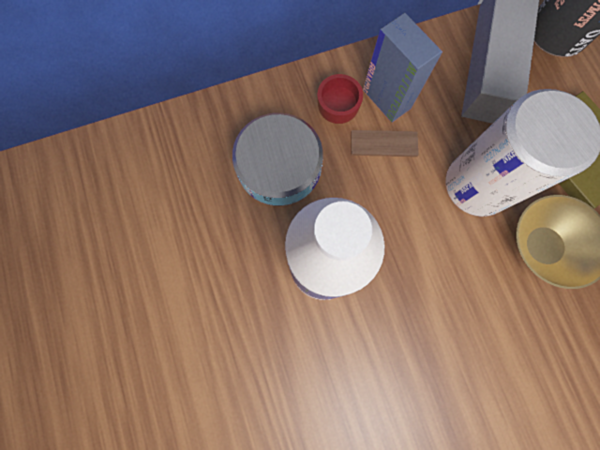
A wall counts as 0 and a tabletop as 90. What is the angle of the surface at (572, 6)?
0°
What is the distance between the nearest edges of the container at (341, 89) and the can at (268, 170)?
1 inch
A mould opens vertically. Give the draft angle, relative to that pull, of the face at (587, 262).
41°
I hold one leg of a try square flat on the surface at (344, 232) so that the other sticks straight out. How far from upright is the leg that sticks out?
0°
